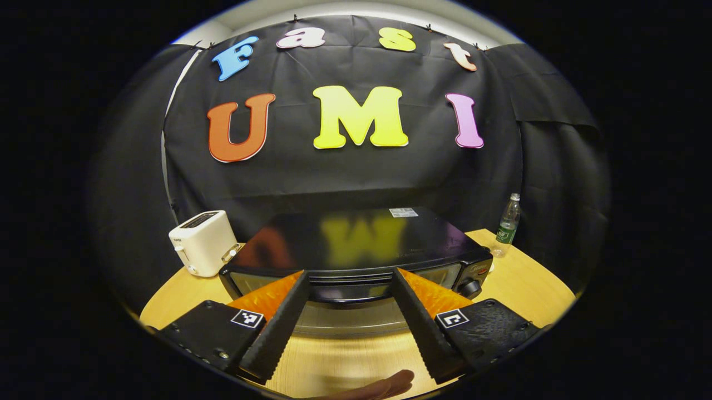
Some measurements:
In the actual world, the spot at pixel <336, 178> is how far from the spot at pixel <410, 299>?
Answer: 492 mm
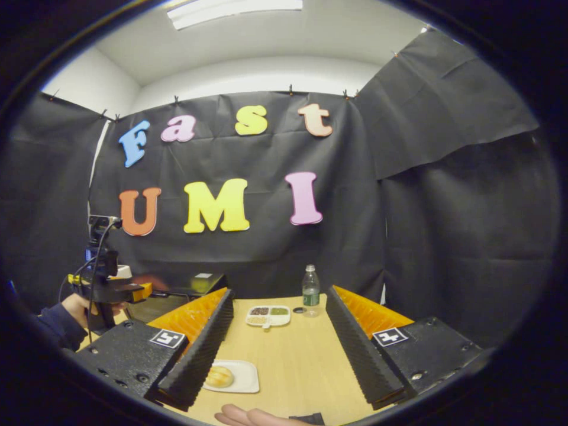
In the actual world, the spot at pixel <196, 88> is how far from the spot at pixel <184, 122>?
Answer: 506 mm
